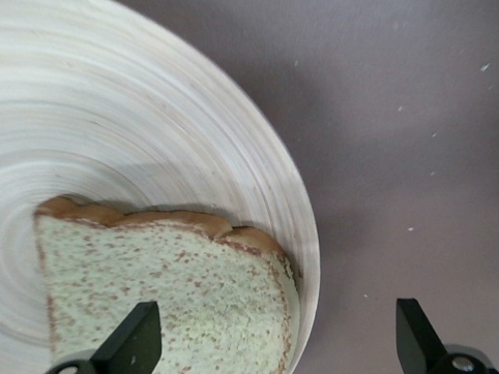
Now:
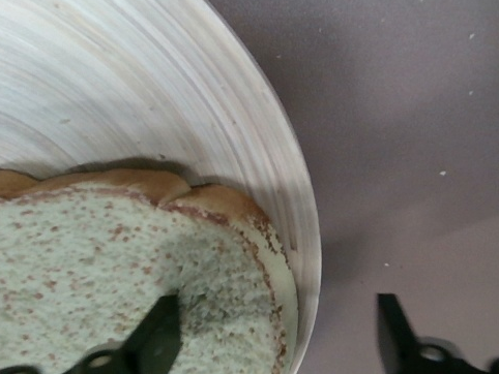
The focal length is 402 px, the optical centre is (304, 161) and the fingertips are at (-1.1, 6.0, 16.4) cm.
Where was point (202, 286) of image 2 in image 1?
[235, 298]
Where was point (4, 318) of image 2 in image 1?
[86, 313]
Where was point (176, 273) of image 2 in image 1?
[219, 287]
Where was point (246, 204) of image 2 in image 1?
[272, 242]
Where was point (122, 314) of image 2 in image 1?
[174, 315]
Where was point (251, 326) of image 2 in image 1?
[268, 329]
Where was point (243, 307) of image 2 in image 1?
[264, 315]
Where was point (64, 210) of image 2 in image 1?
[146, 237]
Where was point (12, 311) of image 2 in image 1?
[93, 307]
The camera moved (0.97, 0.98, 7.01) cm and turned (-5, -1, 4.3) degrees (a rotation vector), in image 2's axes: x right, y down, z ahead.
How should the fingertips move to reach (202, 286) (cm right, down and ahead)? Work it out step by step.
Same point in image 1: (235, 298)
Lens distortion: small
Without the rotation = (235, 298) rotated by (5, 1, -4.3) degrees = (253, 264)
Parallax in x = 253 - 202 = 51 px
Pixels from centre = 253 - 304 = -51 px
Depth = (focal length × move right - pixels from centre × move ahead) / parallax = (402 × 0.97 - (-51) × 7.01) / 51 = (389.94 - (-357.51)) / 51 = 747.45 / 51 = 14.7 cm
Right of the camera = (x - centre x) × depth / focal length = (202 - 304) × 14.7 / 402 = -3.7 cm
Down from the camera = (y - centre y) × depth / focal length = (286 - 161) × 14.7 / 402 = 4.6 cm
From the fingertips = (right, down, depth) - fingertips = (-3.7, 4.6, 14.7) - (-1.1, 6.0, 16.4) = (-2.6, -1.4, -1.7) cm
Between the fingers? maybe
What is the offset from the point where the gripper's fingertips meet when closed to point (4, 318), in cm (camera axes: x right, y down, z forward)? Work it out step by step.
Same point in image 1: (86, 313)
Lens distortion: small
Without the rotation = (86, 313) rotated by (5, 1, -4.3) degrees = (112, 288)
Parallax in x = 112 - 4 = 108 px
Pixels from centre = 112 - 304 = -192 px
Depth = (focal length × move right - pixels from centre × move ahead) / parallax = (402 × 0.97 - (-192) × 7.01) / 108 = (389.94 - (-1345.92)) / 108 = 1735.86 / 108 = 16.1 cm
Right of the camera ≈ -12.2 cm
Down from the camera ≈ 6.4 cm
From the fingertips = (right, down, depth) - fingertips = (-12.2, 6.4, 16.1) - (-1.1, 6.0, 16.4) = (-11.1, 0.4, -0.3) cm
Between the fingers? no
